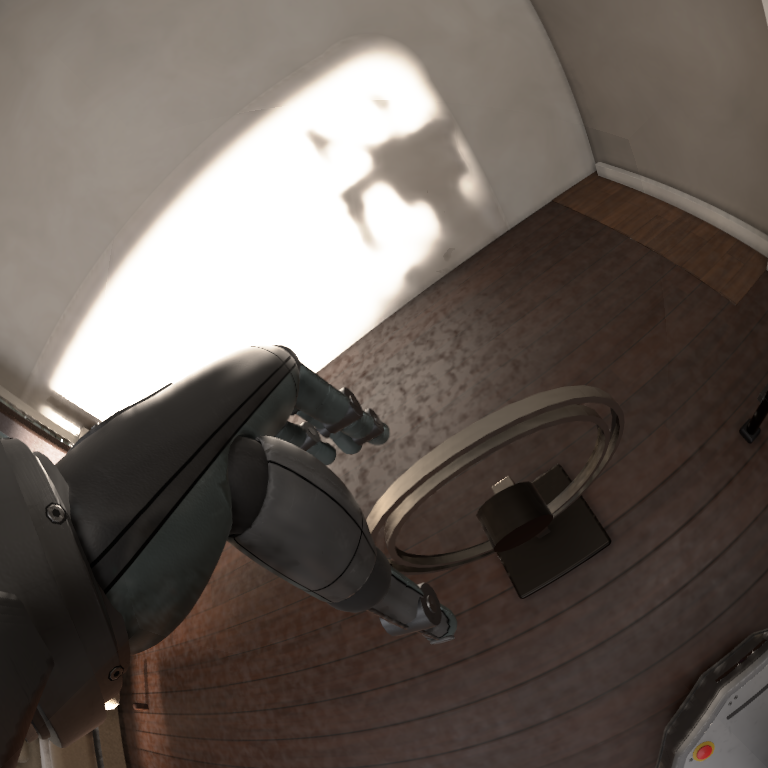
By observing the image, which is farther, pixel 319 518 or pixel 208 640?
pixel 208 640

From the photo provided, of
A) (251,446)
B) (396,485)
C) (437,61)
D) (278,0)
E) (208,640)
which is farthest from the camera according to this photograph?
(208,640)

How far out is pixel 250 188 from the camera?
1253 mm

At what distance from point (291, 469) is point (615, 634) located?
1.038 meters

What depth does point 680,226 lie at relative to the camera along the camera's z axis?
3.618ft

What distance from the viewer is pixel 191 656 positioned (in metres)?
1.319

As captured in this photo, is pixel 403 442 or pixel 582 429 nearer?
pixel 582 429

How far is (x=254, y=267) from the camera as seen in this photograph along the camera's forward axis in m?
1.481

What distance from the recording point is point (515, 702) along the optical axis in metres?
0.664

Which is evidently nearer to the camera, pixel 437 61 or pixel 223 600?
pixel 437 61

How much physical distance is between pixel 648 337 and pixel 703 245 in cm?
57.4

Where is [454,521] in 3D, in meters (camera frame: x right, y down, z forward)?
(0.227, 0.442, 1.092)

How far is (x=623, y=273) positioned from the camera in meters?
1.189

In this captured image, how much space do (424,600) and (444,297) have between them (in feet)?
5.520

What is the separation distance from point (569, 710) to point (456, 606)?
47.6 cm

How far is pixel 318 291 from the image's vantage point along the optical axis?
1.657 meters

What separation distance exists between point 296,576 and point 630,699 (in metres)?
1.066

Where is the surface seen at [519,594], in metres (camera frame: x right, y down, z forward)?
(0.373, 0.580, 0.833)

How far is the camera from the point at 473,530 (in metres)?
1.040

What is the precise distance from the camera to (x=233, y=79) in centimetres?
93.6

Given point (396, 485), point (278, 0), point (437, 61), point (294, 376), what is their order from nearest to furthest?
point (294, 376)
point (396, 485)
point (278, 0)
point (437, 61)

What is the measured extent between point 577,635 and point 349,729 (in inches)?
31.68

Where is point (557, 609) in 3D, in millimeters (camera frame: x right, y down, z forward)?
(469, 610, 768)
